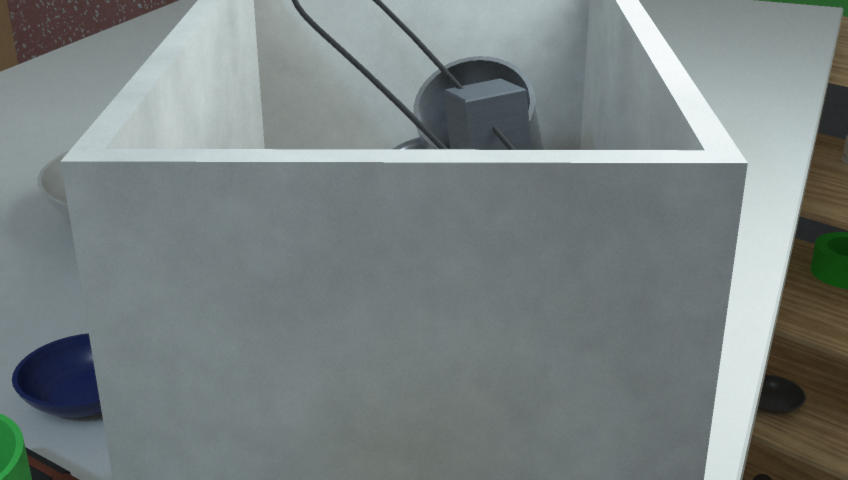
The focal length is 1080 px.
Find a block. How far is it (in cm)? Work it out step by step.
Pixel: (486, 113)
Opposite edges: (447, 120), (527, 112)
Size in the image = sqrt((527 - 447)**2 + (120 - 112)**2) = 80 px
Physical size ~ 4.6 cm
Depth = focal length * physical size / size in the image = 1080 * 4.6 / 80 = 62.1 cm
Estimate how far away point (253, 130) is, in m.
0.751
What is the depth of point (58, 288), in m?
0.777
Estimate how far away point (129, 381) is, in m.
0.453
